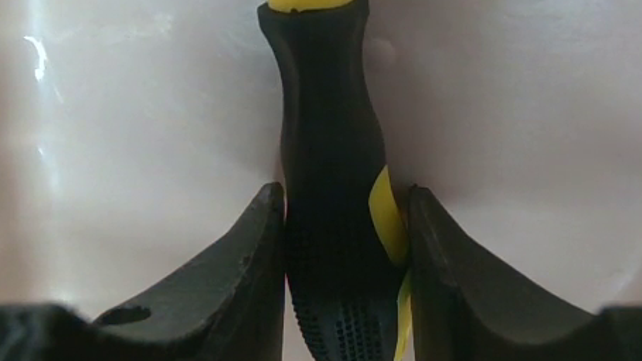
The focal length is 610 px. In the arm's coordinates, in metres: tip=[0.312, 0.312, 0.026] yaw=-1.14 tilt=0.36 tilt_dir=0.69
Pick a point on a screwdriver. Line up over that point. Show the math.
Screwdriver: pixel (346, 236)
Going straight down, the gripper lands at: (352, 197)
Gap right in the picture: about 0.001 m
Gap up in the picture: about 0.007 m, after correcting for the viewing angle (in raw pixels, the point is below the landing spot)
Picture right, in the arm's axes = (cos(yaw), sin(yaw)) = (cos(-1.14), sin(-1.14)) = (0.418, -0.909)
Picture up, in the arm's axes = (-sin(yaw), cos(yaw)) = (0.909, 0.418)
Move = gap right * picture right + gap up * picture up = 0.001 * (0.418, -0.909) + 0.007 * (0.909, 0.418) = (0.007, 0.002) m
Goal = tip + move = (0.312, 0.312) + (0.007, 0.002) = (0.319, 0.314) m
Length of the move = sqrt(0.007^2 + 0.002^2) = 0.007 m
Lined up to begin with (within 0.02 m)? 0.007 < 0.02, so yes
